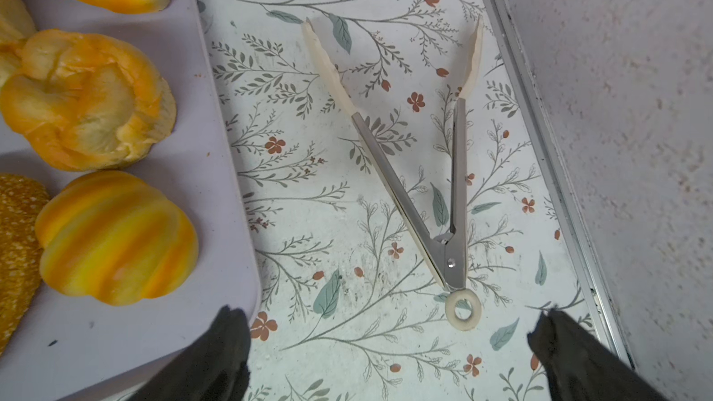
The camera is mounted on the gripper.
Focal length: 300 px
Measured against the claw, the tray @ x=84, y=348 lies left.
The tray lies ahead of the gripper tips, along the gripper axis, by 6 centimetres.
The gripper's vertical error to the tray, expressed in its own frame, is 11 centimetres down.
